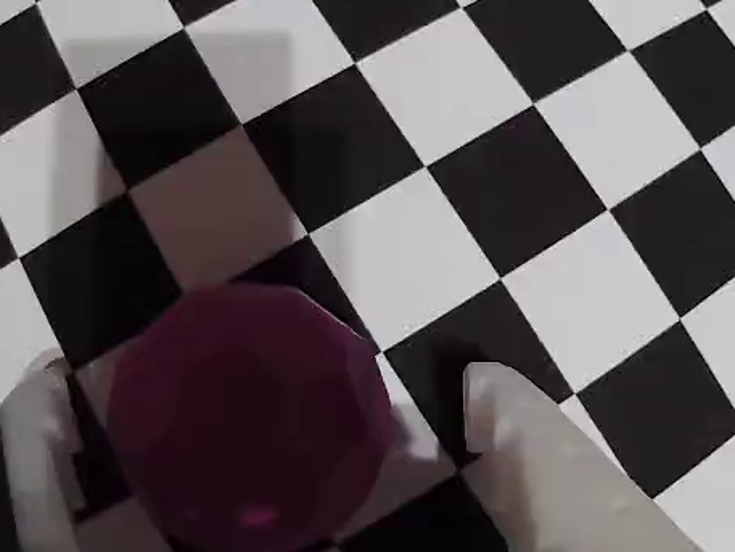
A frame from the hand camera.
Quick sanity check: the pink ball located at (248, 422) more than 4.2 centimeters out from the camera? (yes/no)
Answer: yes
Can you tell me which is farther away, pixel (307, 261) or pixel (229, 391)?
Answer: pixel (307, 261)
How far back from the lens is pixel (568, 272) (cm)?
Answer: 12.8 centimeters
